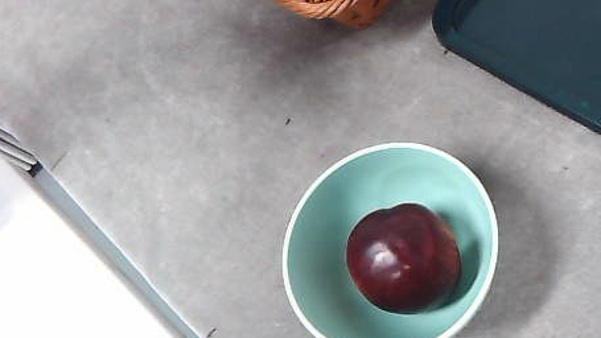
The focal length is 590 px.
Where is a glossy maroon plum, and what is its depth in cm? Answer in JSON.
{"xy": [402, 254], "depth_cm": 30.1}
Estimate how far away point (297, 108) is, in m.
0.429
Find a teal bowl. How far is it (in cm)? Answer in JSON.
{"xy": [382, 177], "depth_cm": 35.5}
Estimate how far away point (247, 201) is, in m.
0.418
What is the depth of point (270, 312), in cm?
38.4
